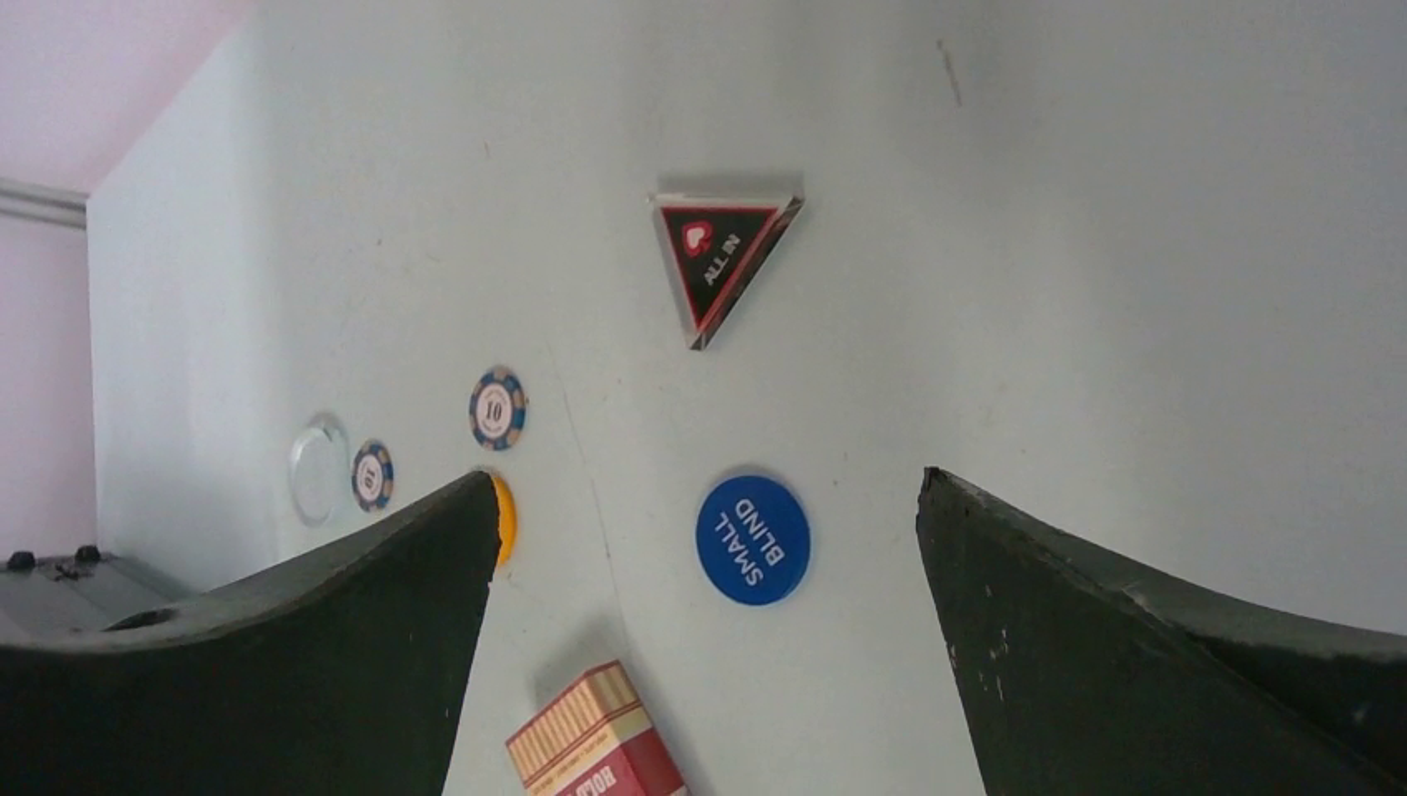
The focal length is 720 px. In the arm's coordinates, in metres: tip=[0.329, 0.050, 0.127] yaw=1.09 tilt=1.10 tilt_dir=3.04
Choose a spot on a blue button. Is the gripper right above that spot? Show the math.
Blue button: at (754, 531)
Spot straight below the gripper: (903, 478)
Error right in the picture ≈ -0.058 m
Error up in the picture ≈ -0.021 m
Picture right, in the arm's axes = (cos(yaw), sin(yaw)) = (cos(1.09), sin(1.09)) = (0.462, 0.887)
Picture up, in the arm's axes = (-sin(yaw), cos(yaw)) = (-0.887, 0.462)
Move = error right × picture right + error up × picture up = -0.058 × (0.462, 0.887) + (-0.021) × (-0.887, 0.462) = (-0.008, -0.061) m
Target = tip + move = (0.329, 0.050) + (-0.008, -0.061) = (0.321, -0.011) m
Length of the move = √((-0.008)² + (-0.061)²) = 0.062 m
Lined up (within 0.02 m)? 0.062 ≥ 0.02, so no
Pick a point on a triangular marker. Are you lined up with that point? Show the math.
Triangular marker: at (720, 232)
Spot straight below the gripper: (903, 478)
Error right in the picture ≈ -0.067 m
Error up in the picture ≈ 0.094 m
Picture right, in the arm's axes = (cos(yaw), sin(yaw)) = (cos(1.09), sin(1.09)) = (0.462, 0.887)
Picture up, in the arm's axes = (-sin(yaw), cos(yaw)) = (-0.887, 0.462)
Move = error right × picture right + error up × picture up = -0.067 × (0.462, 0.887) + 0.094 × (-0.887, 0.462) = (-0.114, -0.016) m
Target = tip + move = (0.329, 0.050) + (-0.114, -0.016) = (0.215, 0.034) m
Length of the move = √((-0.114)² + (-0.016)²) = 0.115 m
Lined up (within 0.02 m)? 0.115 ≥ 0.02, so no
